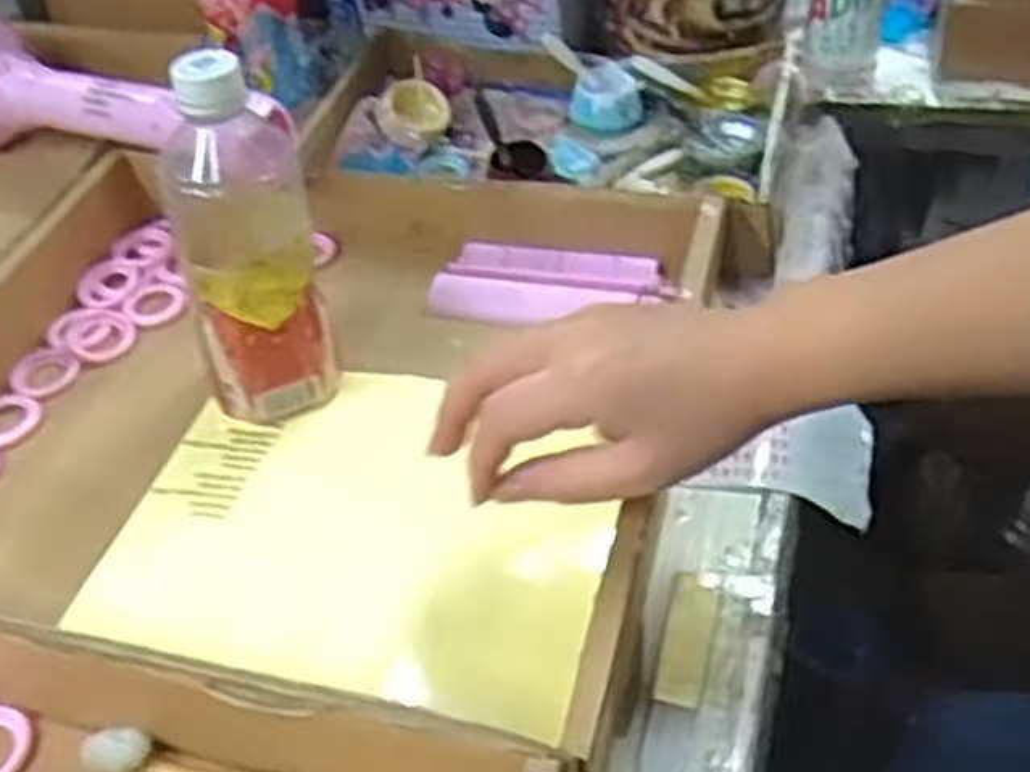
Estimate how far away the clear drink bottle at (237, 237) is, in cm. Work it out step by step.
Edge pixels: (201, 48), (284, 421)
Physical size ≈ 18.2 cm
Size in the image = √((284 − 201)² + (421 − 48)²) = 382 px
Focal length ≈ 1200 px
Distance from the camera = focal length × physical size / size in the image = 1200 × 18.2 / 382 = 57.2 cm
